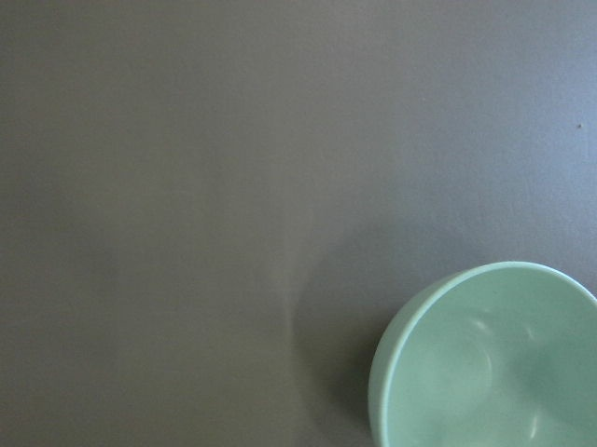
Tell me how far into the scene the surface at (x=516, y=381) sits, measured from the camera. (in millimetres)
about 238 millimetres
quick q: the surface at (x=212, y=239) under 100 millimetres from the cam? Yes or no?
no
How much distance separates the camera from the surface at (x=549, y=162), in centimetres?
about 27.2 centimetres
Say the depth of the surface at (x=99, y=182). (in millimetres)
about 210 millimetres
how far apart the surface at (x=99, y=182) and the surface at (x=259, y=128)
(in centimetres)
about 8.4 centimetres
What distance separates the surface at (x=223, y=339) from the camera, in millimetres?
about 219 millimetres
